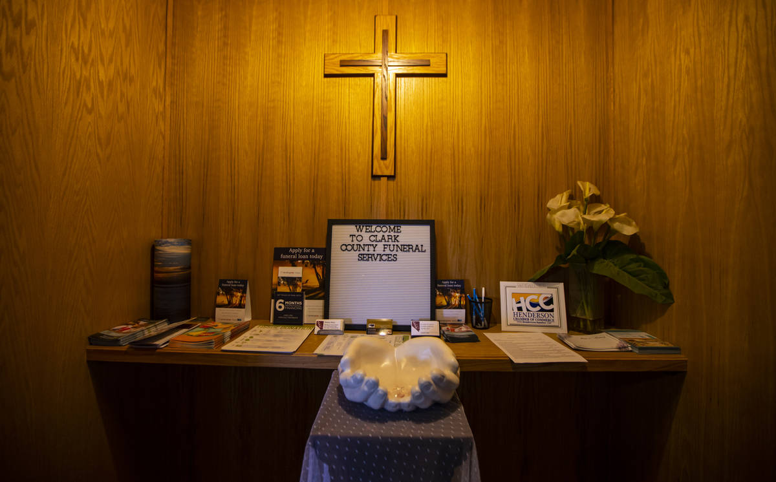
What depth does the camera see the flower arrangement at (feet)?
3.8 ft
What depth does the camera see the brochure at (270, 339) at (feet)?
3.6 ft
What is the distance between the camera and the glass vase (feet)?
3.9 ft
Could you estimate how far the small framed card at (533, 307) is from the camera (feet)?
4.0 ft
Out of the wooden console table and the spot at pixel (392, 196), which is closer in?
the wooden console table
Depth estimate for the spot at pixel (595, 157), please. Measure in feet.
4.3 ft
